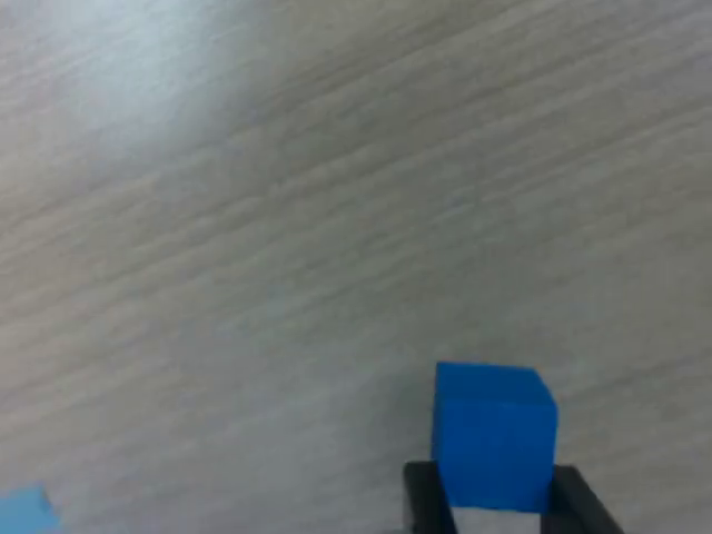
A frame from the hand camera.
### What's the as-the-crow-flies distance from the spot at pixel 329,299 to the spot at pixel 621,472 in centimetres?
10.0

### Need depth of the spot at pixel 636,493 from the camera. In centimetres, please.
20.4

### closest to cam between the spot at pixel 288,474 and the spot at pixel 514,52?
spot at pixel 514,52

### For the log: distance between the spot at pixel 636,493 and the spot at pixel 320,419 in centimetres?
9.6

